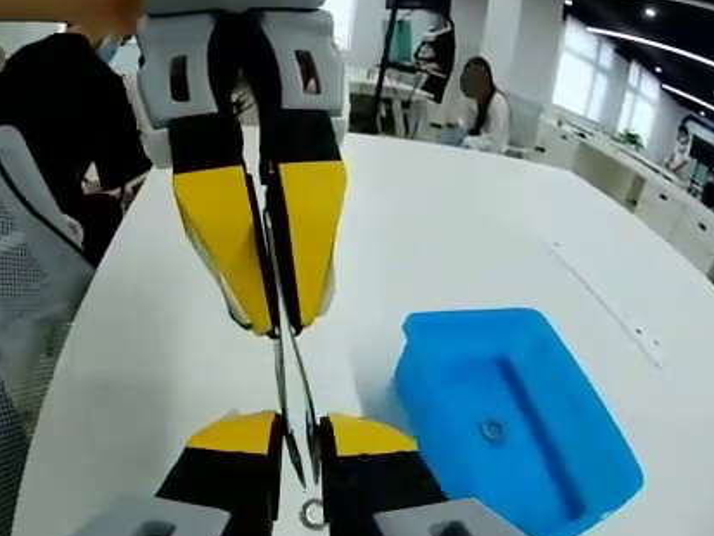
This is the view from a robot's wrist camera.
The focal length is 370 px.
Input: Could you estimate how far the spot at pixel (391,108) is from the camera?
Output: 224.4 cm
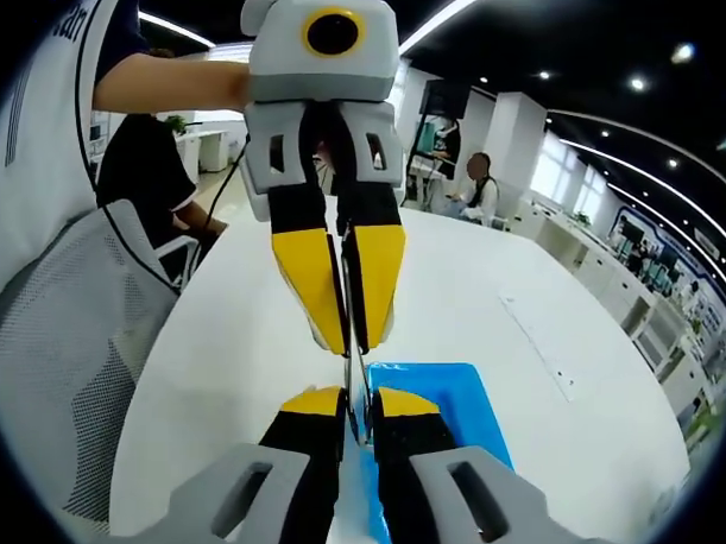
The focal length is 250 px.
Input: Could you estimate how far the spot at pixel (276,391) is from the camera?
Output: 22.3 cm
